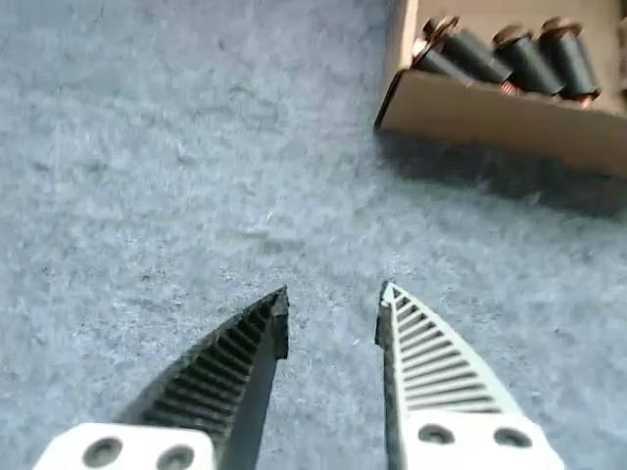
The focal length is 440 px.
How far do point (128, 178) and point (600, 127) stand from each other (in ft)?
0.673

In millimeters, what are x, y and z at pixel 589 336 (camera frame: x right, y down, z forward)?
(119, 44, 192)

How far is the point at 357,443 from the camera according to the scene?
17.5cm

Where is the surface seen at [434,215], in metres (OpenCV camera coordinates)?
(0.056, -0.009, 0.205)

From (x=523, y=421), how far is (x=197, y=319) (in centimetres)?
13.6

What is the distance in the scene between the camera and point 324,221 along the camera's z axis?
0.201m

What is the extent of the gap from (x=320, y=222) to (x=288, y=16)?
116 mm

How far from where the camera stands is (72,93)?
21.3 centimetres

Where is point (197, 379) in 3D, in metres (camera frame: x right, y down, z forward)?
(-0.024, 0.030, 0.093)

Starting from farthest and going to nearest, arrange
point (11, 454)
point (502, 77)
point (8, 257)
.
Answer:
point (502, 77), point (8, 257), point (11, 454)

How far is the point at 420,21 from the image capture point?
23.4cm

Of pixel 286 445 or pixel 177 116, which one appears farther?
pixel 177 116

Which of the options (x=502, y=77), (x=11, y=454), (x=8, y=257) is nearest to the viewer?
(x=11, y=454)

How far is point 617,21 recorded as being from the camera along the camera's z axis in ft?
0.801

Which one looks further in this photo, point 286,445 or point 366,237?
point 366,237

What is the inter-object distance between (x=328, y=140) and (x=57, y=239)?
0.423ft

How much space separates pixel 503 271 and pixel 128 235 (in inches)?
6.55

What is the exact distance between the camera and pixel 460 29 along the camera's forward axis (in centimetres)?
21.6

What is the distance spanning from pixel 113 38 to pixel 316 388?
19.6 centimetres

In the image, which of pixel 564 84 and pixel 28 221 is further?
pixel 564 84

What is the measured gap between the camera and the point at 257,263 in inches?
7.61

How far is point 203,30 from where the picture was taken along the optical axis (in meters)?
0.228

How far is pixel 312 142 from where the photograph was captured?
0.697 feet
